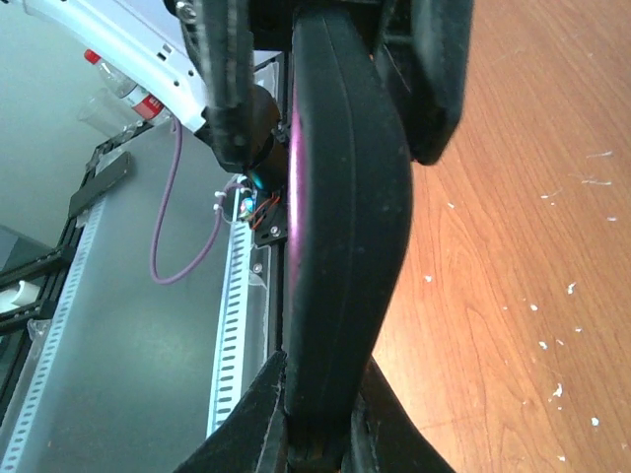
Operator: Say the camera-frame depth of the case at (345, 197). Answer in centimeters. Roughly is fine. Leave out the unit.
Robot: 5
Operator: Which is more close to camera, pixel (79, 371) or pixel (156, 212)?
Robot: pixel (79, 371)
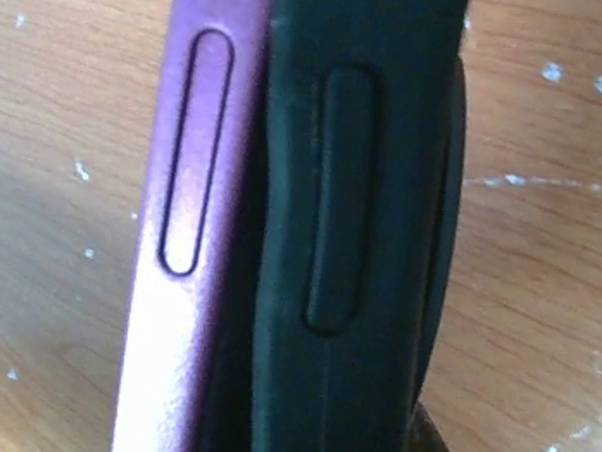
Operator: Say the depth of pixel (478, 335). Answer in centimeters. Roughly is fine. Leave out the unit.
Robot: 16
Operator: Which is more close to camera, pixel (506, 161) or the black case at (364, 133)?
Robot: black case at (364, 133)
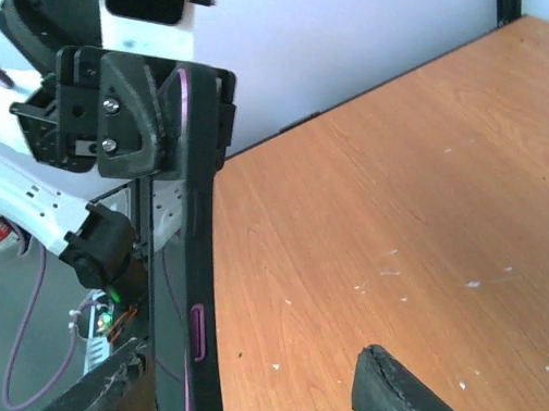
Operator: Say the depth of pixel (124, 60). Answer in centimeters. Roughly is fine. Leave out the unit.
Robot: 21
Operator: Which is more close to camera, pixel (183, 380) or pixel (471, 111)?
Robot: pixel (183, 380)
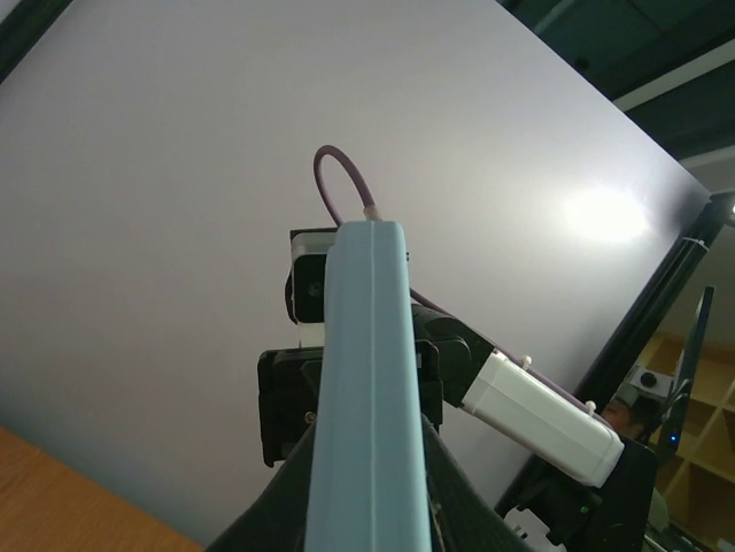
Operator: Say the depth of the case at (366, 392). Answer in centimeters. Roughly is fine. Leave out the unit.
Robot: 7
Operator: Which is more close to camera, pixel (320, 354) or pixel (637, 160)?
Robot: pixel (320, 354)
